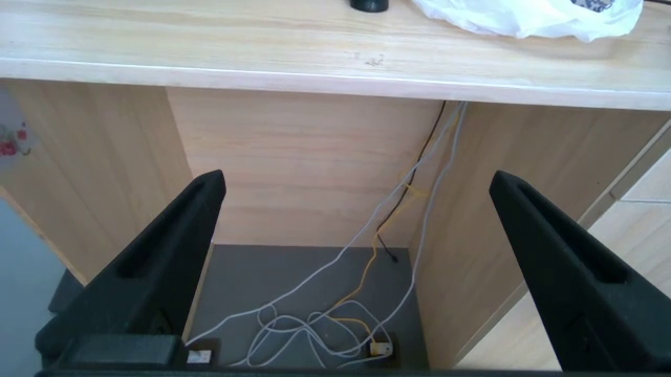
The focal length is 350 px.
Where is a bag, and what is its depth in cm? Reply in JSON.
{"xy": [590, 20], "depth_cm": 36.5}
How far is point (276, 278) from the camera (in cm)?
126.8
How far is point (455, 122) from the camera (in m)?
0.92
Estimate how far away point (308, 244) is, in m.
1.36
